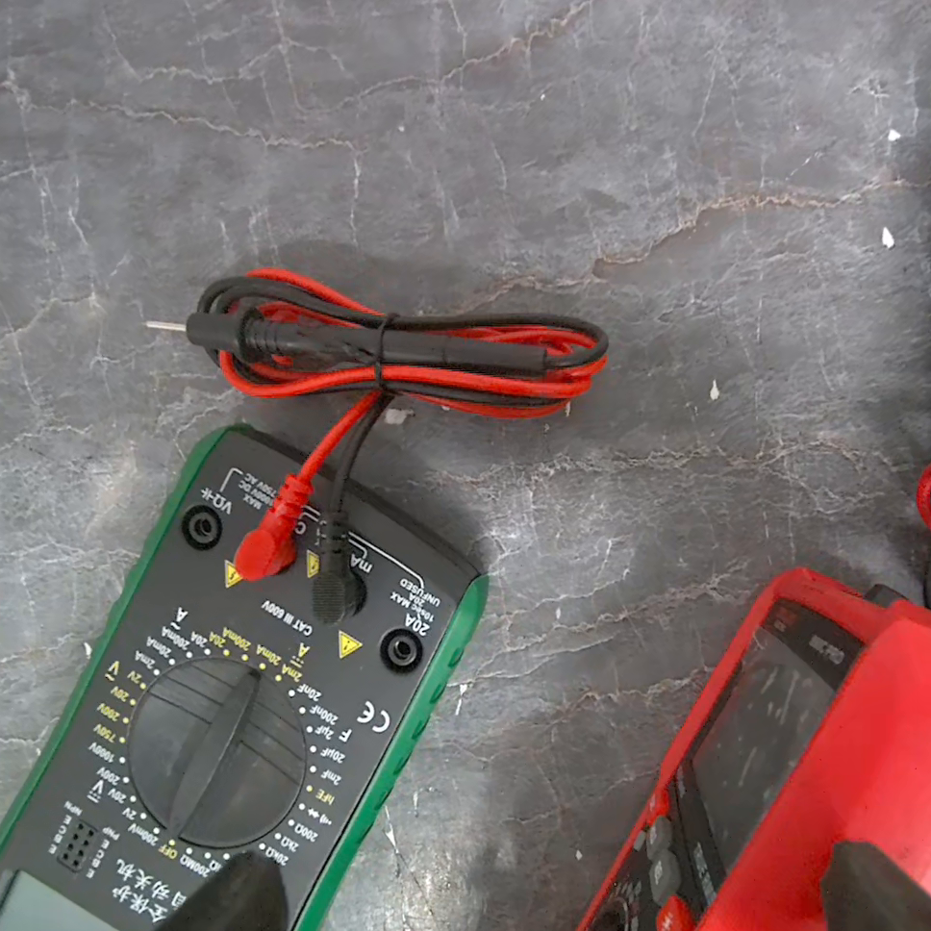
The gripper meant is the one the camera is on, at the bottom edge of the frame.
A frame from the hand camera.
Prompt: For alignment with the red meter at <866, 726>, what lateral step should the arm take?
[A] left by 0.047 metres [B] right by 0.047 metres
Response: B

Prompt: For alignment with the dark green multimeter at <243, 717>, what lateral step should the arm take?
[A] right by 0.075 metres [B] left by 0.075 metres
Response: B

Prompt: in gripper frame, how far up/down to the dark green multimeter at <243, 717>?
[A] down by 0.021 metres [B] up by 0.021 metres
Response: A

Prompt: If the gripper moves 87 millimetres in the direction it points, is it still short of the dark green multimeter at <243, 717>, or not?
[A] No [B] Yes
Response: A

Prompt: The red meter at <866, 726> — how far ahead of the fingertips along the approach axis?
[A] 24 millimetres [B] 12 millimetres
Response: B

